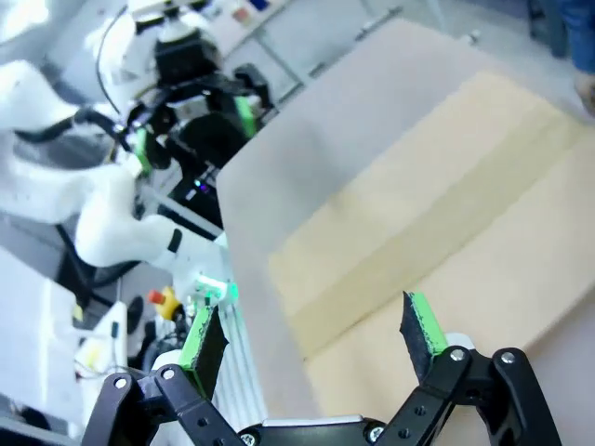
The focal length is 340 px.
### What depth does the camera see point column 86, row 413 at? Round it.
I'd say 71 cm.

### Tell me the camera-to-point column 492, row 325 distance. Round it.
Its depth is about 21 cm.

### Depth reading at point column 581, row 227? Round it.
I'd estimate 19 cm.

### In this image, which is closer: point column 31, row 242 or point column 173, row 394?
Closer: point column 173, row 394

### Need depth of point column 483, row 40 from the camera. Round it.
Its depth is about 152 cm.

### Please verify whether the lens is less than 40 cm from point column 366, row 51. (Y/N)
N

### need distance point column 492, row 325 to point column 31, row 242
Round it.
approx 352 cm

